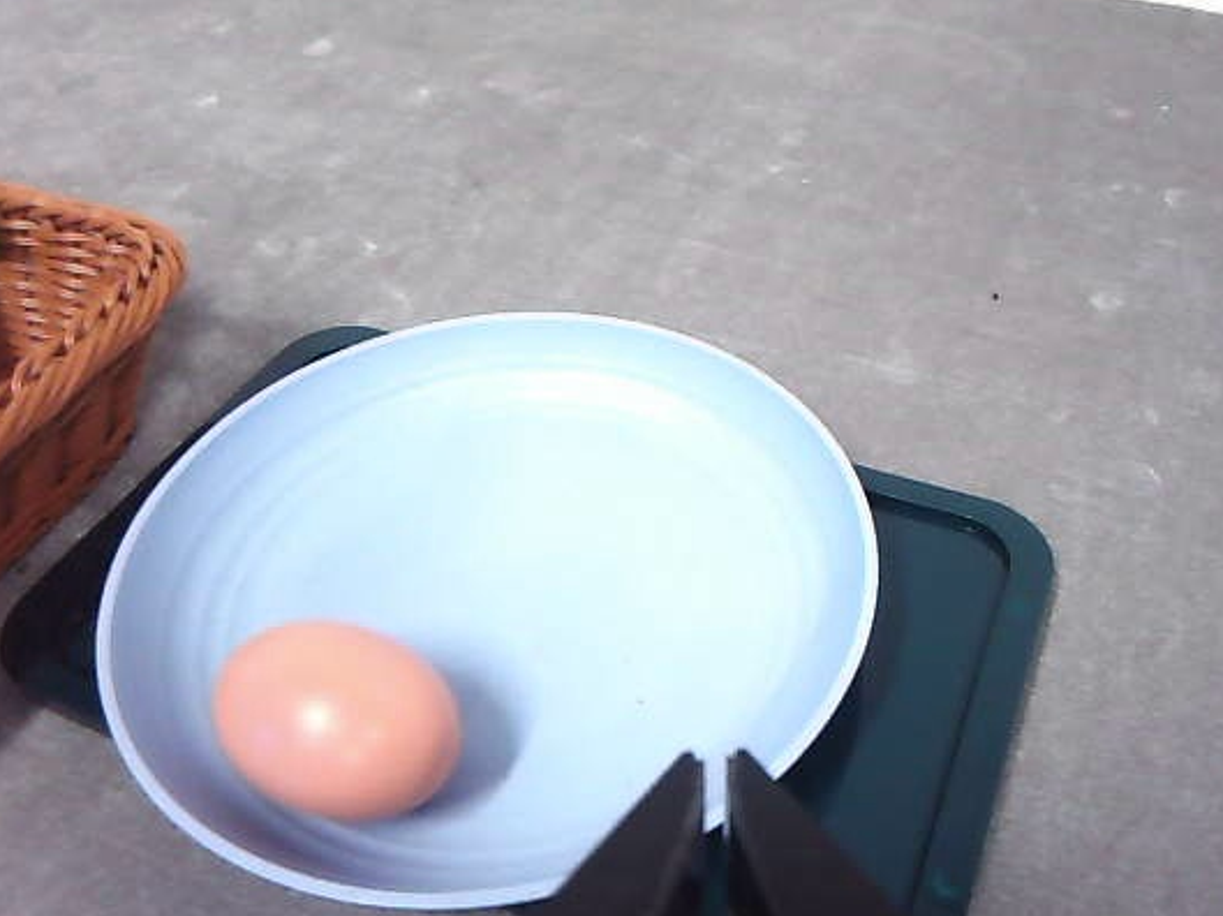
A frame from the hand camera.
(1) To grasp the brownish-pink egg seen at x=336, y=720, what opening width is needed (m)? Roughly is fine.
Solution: Somewhere near 0.05 m.
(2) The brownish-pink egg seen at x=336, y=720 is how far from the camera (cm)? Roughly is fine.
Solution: Roughly 23 cm from the viewpoint.
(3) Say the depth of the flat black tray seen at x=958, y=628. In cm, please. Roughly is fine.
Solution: 29 cm or so.
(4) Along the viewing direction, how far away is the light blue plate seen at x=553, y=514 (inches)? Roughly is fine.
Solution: Approximately 12 in.
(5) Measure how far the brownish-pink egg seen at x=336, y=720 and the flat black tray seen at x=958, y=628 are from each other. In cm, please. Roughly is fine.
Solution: ~16 cm
